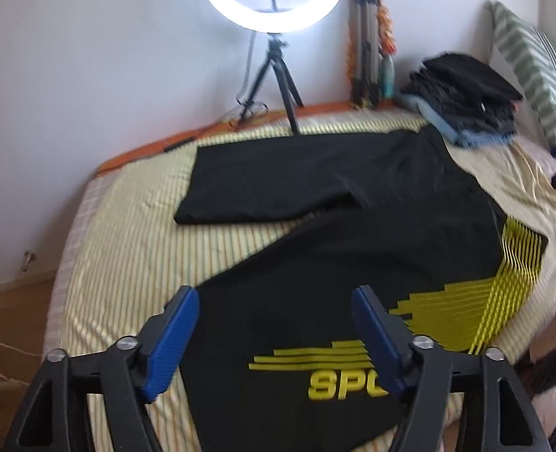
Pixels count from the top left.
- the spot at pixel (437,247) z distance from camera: 26.8 cm
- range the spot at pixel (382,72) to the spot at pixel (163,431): 73.0 cm
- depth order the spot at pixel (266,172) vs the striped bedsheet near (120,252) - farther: the spot at pixel (266,172)
